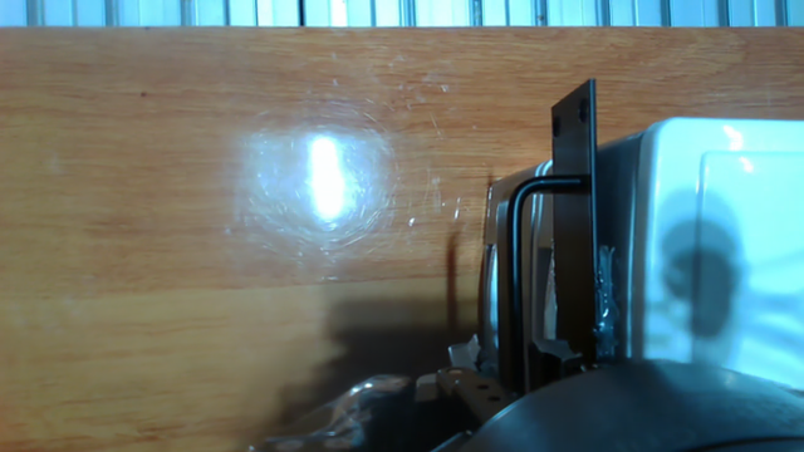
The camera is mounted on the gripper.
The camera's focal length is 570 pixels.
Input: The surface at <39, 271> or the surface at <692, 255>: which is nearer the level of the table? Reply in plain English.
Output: It's the surface at <39, 271>.
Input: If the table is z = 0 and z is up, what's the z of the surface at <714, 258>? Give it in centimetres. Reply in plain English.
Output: It's 19.6 cm up.
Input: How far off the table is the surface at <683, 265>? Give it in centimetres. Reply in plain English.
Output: It's 19.5 cm up.
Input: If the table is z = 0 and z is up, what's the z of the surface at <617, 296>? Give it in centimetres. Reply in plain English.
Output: Its height is 18.1 cm.
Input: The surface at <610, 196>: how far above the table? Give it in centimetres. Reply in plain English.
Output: Its height is 17.1 cm.
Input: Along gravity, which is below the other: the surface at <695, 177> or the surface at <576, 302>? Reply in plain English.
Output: It's the surface at <576, 302>.
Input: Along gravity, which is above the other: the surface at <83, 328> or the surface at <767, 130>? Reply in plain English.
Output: The surface at <767, 130> is higher.
